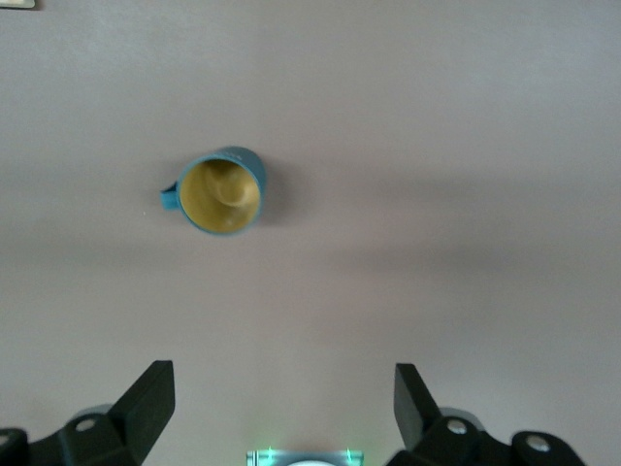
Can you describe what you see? I see a blue mug with a yellow inside on a pale surface, with the two black fingers of my gripper and a glowing greenish light at the bottom of the view.
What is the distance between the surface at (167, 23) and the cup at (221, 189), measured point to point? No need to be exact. 186 millimetres.
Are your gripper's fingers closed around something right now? No, they're open and empty.
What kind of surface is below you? It is a plain, smooth, pale grey surface with a few faint shadows on it.
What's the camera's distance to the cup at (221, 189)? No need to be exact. 459 millimetres.
